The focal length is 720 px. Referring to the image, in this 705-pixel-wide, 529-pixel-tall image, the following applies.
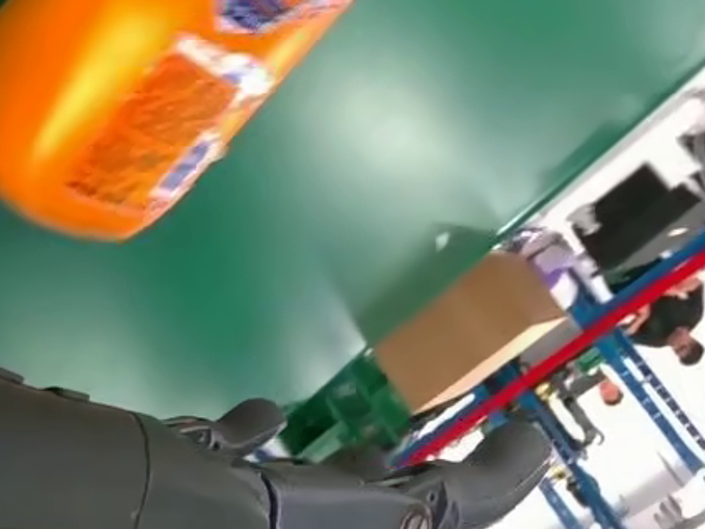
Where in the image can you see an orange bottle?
(145, 64)

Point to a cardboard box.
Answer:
(471, 326)

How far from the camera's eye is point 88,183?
24.5 cm

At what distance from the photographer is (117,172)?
0.247 m

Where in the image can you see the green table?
(463, 95)

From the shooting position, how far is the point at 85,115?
227mm

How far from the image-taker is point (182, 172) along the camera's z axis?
26.5 cm
